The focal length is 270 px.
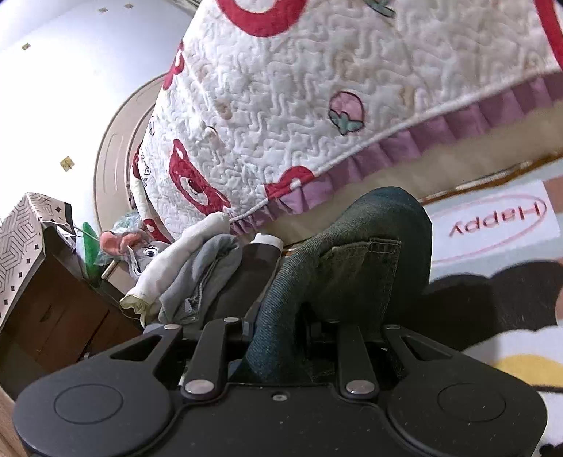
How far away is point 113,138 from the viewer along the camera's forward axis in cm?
131.9

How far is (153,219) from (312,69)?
860mm

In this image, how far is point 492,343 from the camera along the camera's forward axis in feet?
0.59

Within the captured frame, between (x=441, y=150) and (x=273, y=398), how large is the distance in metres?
0.42

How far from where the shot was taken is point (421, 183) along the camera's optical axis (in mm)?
413

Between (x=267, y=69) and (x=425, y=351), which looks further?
(x=267, y=69)

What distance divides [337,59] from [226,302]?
473 millimetres

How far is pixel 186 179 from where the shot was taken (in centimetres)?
74.5

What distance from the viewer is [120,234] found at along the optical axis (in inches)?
36.60

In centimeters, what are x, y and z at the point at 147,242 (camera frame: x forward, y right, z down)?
(96.2, -51.7, 4.9)

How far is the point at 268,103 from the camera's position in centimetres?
44.7

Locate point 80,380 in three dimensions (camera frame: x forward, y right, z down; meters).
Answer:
(0.046, -0.051, 0.037)

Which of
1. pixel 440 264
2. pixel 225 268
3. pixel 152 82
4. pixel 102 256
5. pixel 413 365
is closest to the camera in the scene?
pixel 413 365

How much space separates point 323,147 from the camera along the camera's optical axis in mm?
458

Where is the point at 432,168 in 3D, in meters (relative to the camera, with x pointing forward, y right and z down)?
(0.383, 0.242, -0.100)

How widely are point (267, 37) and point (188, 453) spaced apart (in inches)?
18.53

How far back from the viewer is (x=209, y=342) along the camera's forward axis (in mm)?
78

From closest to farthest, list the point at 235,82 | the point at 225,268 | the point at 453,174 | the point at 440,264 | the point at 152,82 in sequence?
the point at 440,264, the point at 453,174, the point at 235,82, the point at 225,268, the point at 152,82

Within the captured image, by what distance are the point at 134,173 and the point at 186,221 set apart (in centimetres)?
32.5

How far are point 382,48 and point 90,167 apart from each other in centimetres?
156.5

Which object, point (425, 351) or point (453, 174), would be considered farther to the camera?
point (453, 174)

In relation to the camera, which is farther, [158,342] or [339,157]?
[339,157]

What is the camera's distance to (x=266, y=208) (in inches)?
25.70
